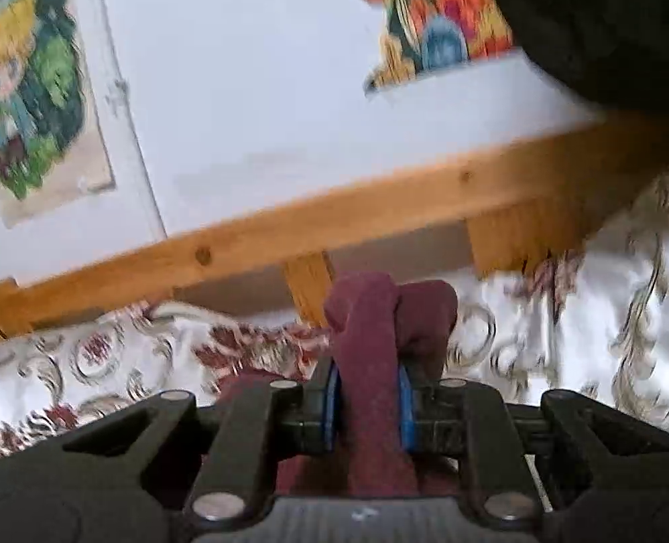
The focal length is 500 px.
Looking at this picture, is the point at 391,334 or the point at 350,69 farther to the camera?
the point at 350,69

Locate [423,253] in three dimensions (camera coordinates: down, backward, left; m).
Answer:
(-0.018, -0.493, -0.089)

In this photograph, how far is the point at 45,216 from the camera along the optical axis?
0.65 meters

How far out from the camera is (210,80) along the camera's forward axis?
0.54 m

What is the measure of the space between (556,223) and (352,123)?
237mm

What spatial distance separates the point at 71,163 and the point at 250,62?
29.6 cm

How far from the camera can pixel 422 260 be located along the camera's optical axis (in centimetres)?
49.8

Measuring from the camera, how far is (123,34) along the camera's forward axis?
542mm

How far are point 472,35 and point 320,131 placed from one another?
196 mm

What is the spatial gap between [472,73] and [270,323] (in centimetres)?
34.6

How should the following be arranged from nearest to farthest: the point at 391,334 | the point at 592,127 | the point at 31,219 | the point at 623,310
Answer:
the point at 391,334 < the point at 623,310 < the point at 592,127 < the point at 31,219

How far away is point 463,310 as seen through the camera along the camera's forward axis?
42.8 centimetres

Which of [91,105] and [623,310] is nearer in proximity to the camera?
[623,310]

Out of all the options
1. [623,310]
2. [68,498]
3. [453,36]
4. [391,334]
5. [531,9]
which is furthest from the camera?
[453,36]

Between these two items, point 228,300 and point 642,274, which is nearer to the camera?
point 642,274

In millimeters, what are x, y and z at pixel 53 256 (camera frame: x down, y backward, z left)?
(-17, -661, 420)

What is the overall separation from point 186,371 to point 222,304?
95mm

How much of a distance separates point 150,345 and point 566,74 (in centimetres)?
47.0

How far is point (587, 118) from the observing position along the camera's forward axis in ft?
1.49

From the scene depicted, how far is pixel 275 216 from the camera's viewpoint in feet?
1.63

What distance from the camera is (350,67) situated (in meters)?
0.50

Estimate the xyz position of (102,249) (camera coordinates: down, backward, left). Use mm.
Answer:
(-27, -637, 322)

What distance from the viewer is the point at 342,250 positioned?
505mm
